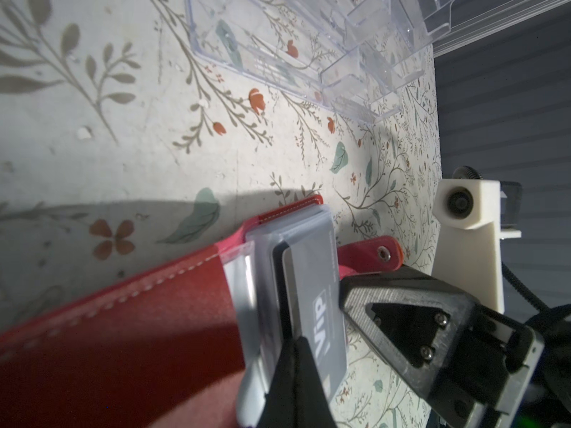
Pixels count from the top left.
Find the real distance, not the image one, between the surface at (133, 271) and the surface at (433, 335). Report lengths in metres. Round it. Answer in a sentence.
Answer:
The surface at (433, 335) lies at a distance from the surface at (133, 271) of about 0.16 m.
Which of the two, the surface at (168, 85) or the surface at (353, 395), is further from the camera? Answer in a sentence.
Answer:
Out of the surface at (168, 85) and the surface at (353, 395), the one further from the camera is the surface at (353, 395).
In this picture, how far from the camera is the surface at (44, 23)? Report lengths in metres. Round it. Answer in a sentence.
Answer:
From where the picture was taken, the surface at (44, 23) is about 0.07 m away.
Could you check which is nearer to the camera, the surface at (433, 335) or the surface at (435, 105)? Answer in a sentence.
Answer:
Of the surface at (433, 335) and the surface at (435, 105), nearest the camera position is the surface at (433, 335).
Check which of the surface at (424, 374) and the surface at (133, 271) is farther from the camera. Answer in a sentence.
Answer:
Between the surface at (424, 374) and the surface at (133, 271), the greater distance from the camera belongs to the surface at (424, 374).
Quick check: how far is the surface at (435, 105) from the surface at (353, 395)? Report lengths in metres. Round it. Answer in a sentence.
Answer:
The distance from the surface at (435, 105) to the surface at (353, 395) is 0.65 m.
